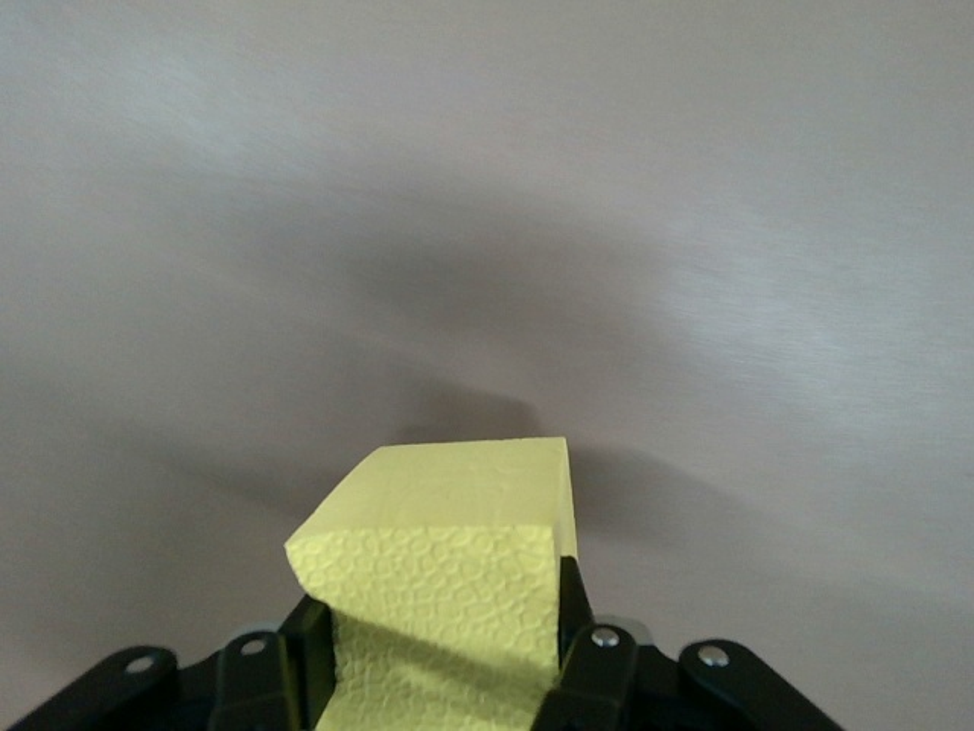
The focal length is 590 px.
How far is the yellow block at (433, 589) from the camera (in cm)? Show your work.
Physical size: about 5.4 cm
Edges: (312, 596), (558, 583)
Size in the image = sqrt((558 - 312)^2 + (596 - 583)^2) = 246 px
Depth = focal length * physical size / size in the image = 590 * 5.4 / 246 = 13.0 cm
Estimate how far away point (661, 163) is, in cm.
19.2
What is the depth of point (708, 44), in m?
0.184
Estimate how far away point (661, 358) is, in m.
0.200
